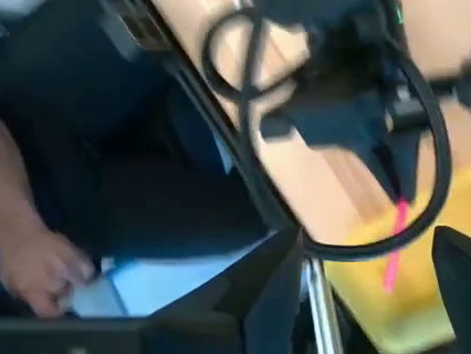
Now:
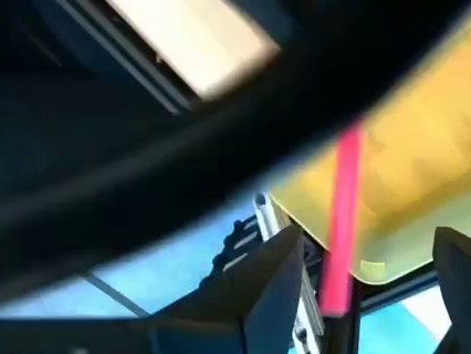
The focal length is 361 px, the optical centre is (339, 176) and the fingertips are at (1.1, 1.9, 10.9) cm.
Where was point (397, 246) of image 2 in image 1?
[413, 325]
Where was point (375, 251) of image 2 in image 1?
[396, 326]
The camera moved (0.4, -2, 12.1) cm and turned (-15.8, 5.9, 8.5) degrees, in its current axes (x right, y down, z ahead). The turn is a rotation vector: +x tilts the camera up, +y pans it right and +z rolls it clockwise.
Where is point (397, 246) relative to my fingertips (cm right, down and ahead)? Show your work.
Match in image 1: (413, 325)
Lens distortion: small
With the camera's turn undone = (413, 325) rotated by (15.8, -5.9, -8.5) degrees = (384, 208)
Parallax in y = 208 - 246 = -38 px
Pixels from centre = 208 - 176 = 32 px
Depth = (focal length * move down - pixels from centre * move ahead) / parallax = (361 * (-2) - 32 * 12.1) / (-38) = (-722 - 387.2) / (-38) = -1109.2 / (-38) = 29.2 cm
Right of the camera = (x - centre x) * depth / focal length = (397 - 339) * 29.2 / 361 = 4.7 cm
Down from the camera = (y - centre y) * depth / focal length = (246 - 176) * 29.2 / 361 = 5.7 cm
Offset = (right, down, depth) - fingertips = (4.7, 5.7, 29.2) - (1.1, 1.9, 10.9) = (3.6, 3.8, 18.3) cm
Would closing now pinch that exact spot? no
